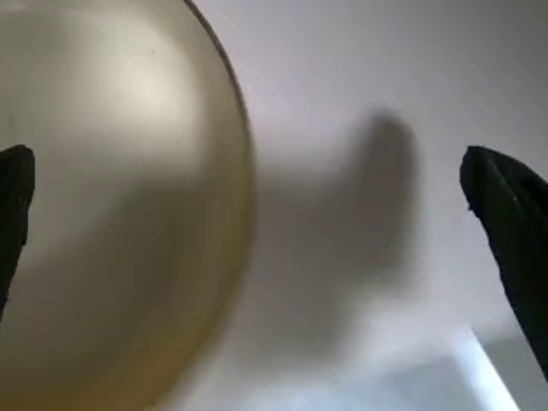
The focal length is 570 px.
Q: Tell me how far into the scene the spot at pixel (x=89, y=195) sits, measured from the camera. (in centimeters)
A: around 17.5 centimeters
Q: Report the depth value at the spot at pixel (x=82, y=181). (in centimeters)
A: around 17.5 centimeters
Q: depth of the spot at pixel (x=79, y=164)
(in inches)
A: around 6.9 inches
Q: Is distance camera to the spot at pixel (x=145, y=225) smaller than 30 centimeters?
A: yep
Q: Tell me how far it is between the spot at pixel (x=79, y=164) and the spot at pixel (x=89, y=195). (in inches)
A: around 0.4 inches
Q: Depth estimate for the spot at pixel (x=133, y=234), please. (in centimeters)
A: around 17.3 centimeters
